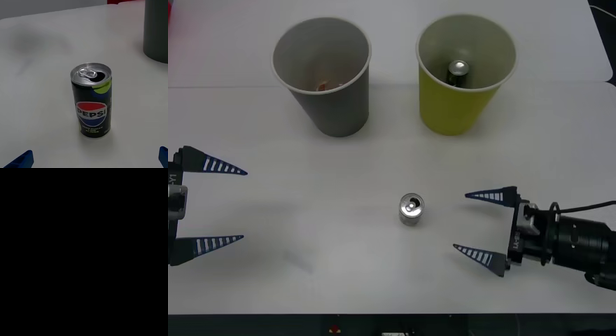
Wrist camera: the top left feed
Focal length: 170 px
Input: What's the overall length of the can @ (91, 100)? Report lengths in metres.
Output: 0.109 metres.
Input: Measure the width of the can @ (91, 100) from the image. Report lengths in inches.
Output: 2.0 inches.
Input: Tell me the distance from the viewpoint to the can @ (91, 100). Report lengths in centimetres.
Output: 20.7 centimetres.
